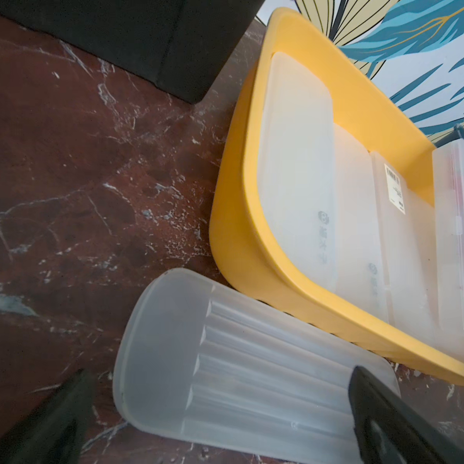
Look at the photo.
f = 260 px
How far left/right, up/down and in/out from the fingertips is the yellow tray at (253,261)?

Right: 0.017 m, up: 0.015 m and forward: 0.050 m

What's the depth to the barcode sticker at (392,179)?

0.313 m

how far sideways is the barcode sticker at (392,179) from the tool tip

Right: 0.208 m

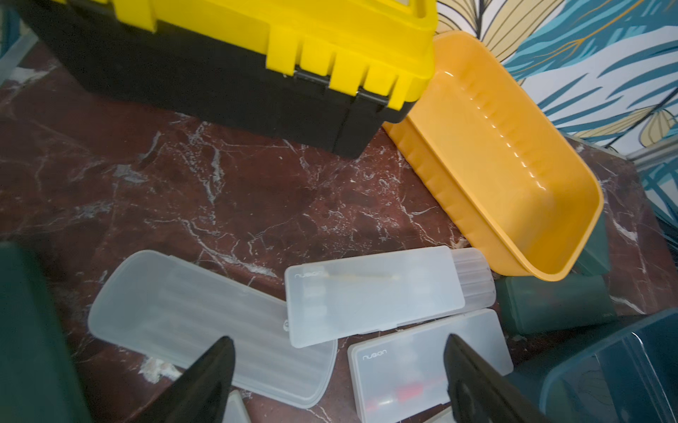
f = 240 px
How far left/right, up/down and in/out from the fingertips is the white case at (399,378)?

Right: 0.063 m, down: 0.169 m and forward: 0.083 m

